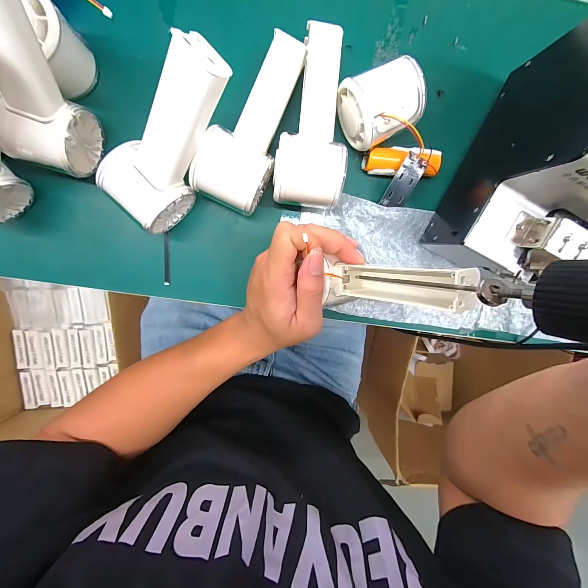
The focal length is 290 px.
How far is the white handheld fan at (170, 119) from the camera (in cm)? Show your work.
Edge pixels: (216, 51), (130, 215)
Actual span ≈ 14.4 cm
Span in the image = √((216 − 130)² + (215 − 51)²) = 185 px
Depth = focal length × actual span ÷ span in the image = 290 × 14.4 ÷ 185 = 22.6 cm
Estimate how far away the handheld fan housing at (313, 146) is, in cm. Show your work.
Edge pixels: (325, 22), (306, 206)
Actual span ≈ 17.0 cm
Span in the image = √((325 − 306)² + (206 − 22)²) = 185 px
Depth = focal length × actual span ÷ span in the image = 290 × 17.0 ÷ 185 = 26.6 cm
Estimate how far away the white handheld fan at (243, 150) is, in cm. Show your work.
Edge pixels: (296, 39), (214, 200)
Actual span ≈ 16.4 cm
Span in the image = √((296 − 214)² + (200 − 39)²) = 181 px
Depth = focal length × actual span ÷ span in the image = 290 × 16.4 ÷ 181 = 26.3 cm
